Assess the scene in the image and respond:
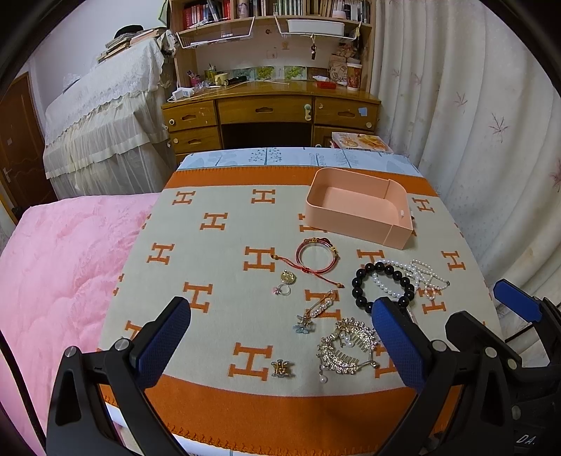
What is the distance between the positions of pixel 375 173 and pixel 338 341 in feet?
1.332

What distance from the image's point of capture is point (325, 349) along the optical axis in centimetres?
22.6

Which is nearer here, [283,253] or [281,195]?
[283,253]

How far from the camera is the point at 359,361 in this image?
0.703 ft

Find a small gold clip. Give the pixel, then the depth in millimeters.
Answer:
(281, 368), 209 millimeters

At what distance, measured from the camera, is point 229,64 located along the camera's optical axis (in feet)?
3.718

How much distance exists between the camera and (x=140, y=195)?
67.3 cm

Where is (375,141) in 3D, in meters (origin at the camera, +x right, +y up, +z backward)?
(0.436, 0.438, -0.841)

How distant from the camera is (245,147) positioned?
1.318 meters

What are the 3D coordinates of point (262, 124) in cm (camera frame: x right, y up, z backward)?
(-10.0, 66.4, -114.1)

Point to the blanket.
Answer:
(217, 267)

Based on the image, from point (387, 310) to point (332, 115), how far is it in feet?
3.582

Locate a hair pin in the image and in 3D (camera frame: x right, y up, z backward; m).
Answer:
(315, 310), at (0.045, -0.091, -0.257)

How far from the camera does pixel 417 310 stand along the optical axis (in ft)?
0.816

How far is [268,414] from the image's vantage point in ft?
0.584

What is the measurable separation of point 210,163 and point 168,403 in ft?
1.729

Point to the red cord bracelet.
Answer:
(317,256)

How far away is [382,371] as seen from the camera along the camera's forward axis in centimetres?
20.2

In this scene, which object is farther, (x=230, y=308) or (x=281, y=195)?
(x=281, y=195)

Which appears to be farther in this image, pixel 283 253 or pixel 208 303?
pixel 283 253

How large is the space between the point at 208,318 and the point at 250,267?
0.315 feet
